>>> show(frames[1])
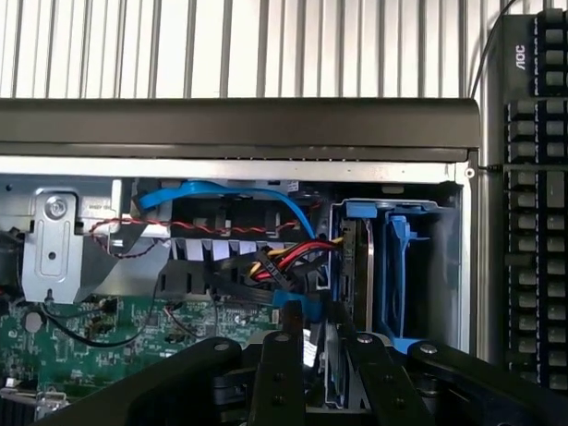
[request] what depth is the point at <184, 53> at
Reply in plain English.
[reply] The depth is 15.5 inches.
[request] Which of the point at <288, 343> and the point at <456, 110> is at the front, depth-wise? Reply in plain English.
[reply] The point at <288, 343> is nearer the lens.
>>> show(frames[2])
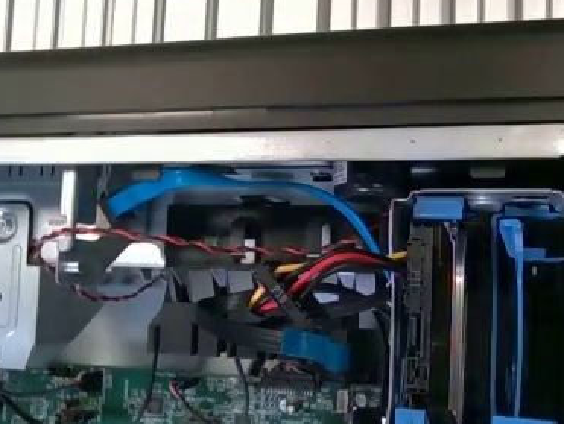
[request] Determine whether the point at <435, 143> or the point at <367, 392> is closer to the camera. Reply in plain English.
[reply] Closer: the point at <435, 143>
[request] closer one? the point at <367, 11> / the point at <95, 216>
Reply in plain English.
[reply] The point at <95, 216> is closer.
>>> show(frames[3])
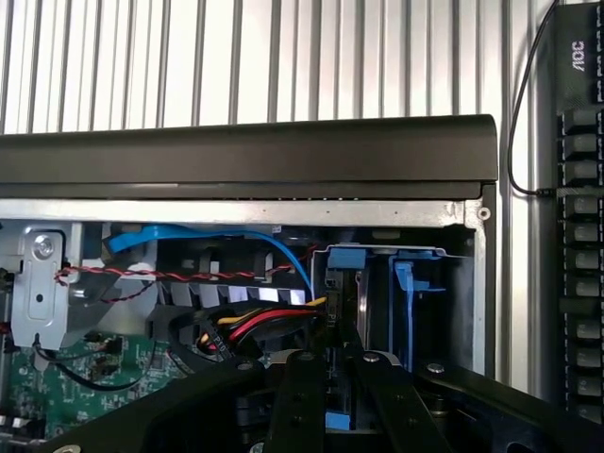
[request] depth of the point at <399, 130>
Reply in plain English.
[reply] I'd estimate 6.1 inches.
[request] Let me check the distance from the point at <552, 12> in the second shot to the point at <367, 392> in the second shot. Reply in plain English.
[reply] About 10.1 inches.
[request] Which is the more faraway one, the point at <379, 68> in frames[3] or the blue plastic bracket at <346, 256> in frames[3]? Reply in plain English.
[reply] The point at <379, 68> in frames[3] is deeper.
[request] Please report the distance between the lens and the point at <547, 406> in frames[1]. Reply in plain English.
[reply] It's 2.9 inches away.
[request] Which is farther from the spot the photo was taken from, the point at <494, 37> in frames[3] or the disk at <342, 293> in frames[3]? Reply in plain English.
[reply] The point at <494, 37> in frames[3], I'd say.
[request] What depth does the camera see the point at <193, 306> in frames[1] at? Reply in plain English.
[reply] Estimated at 13.9 inches.
